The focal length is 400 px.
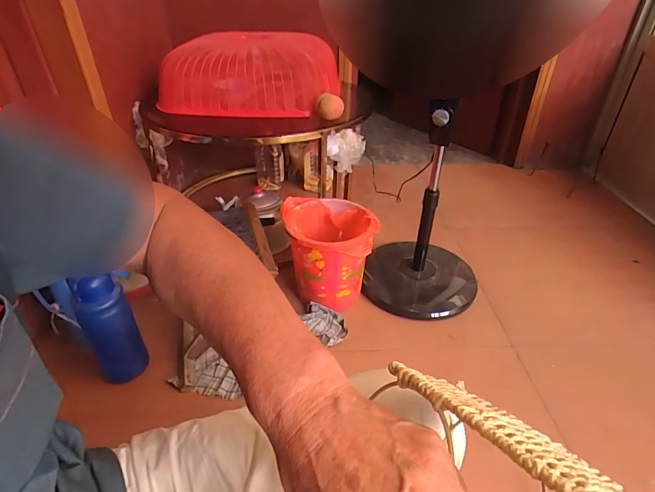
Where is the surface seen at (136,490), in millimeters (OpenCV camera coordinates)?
(-177, 226, 367)

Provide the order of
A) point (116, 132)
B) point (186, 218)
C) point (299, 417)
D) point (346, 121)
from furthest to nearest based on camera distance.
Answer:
point (346, 121), point (116, 132), point (186, 218), point (299, 417)

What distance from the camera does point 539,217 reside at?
1590mm

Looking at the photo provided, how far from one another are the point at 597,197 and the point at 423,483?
73.34 inches

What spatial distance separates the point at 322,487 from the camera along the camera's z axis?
0.209 meters

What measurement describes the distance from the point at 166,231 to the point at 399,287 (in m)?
0.986

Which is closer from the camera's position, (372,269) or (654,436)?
(654,436)

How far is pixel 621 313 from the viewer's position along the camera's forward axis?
1.159 meters

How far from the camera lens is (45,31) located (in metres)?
0.890

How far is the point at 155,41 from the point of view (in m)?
1.366

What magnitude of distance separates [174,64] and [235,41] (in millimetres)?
221

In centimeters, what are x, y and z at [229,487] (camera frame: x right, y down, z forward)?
(-8.9, 22.0, 36.1)

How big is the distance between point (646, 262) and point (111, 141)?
1695mm

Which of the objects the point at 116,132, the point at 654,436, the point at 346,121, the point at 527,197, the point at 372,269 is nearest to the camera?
the point at 654,436

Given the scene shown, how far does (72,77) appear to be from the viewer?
95.4cm

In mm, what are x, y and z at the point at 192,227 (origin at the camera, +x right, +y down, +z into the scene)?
(-119, -17, 350)

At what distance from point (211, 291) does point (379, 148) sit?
2.192 metres

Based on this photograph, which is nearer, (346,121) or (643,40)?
(346,121)

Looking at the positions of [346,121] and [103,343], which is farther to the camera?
[346,121]

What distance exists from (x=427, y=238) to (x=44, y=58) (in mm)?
1078

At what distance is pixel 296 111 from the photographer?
3.740 ft

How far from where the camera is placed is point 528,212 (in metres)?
1.610

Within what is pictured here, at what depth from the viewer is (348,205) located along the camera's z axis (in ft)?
3.727
